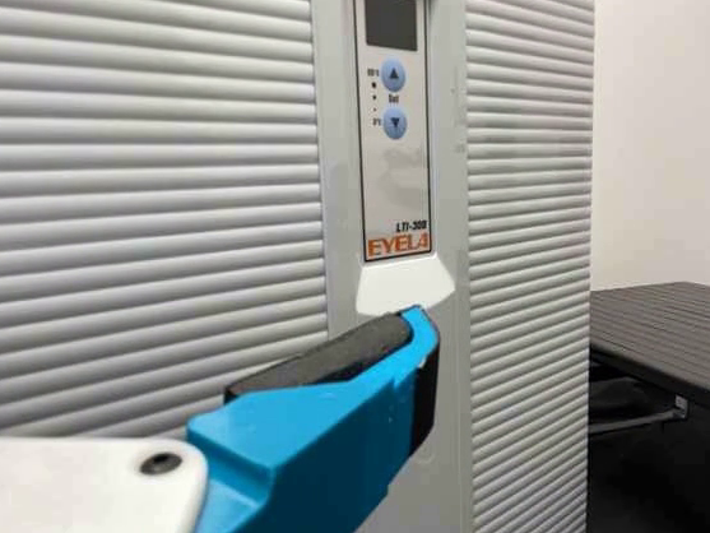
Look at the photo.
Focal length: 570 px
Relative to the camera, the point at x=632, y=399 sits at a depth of 0.548 m.
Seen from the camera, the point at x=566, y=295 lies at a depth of 0.300 m.
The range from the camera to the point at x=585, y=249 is 0.307 m.
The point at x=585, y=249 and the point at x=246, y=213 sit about 0.196 m from each other.
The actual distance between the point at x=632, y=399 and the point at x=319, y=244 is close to 0.453 m.
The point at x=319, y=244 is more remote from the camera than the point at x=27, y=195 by 0.056 m.
